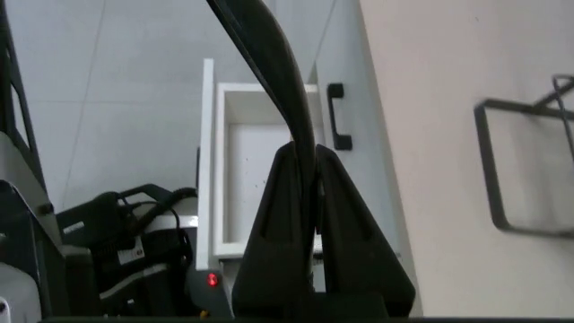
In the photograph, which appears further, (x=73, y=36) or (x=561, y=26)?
(x=73, y=36)

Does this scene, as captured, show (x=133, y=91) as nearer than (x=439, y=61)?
No

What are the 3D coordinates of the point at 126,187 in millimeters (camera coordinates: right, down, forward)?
(-544, 85, 1005)

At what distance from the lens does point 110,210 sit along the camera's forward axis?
69.3 centimetres

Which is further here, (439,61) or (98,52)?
(98,52)

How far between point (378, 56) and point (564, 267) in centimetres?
22.3

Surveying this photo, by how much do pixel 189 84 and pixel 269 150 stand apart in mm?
632

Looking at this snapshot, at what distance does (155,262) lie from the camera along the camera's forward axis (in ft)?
2.471

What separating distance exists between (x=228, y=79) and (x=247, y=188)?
2.050ft

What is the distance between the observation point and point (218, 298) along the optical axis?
684 mm

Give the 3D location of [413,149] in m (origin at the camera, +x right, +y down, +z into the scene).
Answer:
(0.105, -0.011, 0.237)

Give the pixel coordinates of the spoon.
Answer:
(269,63)

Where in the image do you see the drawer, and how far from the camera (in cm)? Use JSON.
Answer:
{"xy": [208, 152], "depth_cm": 48.5}

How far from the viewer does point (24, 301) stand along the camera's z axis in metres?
0.231

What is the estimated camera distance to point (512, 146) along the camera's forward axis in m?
0.245

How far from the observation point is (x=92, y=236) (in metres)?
0.669

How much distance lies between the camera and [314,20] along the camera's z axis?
59.2 cm

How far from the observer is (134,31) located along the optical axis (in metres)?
1.214
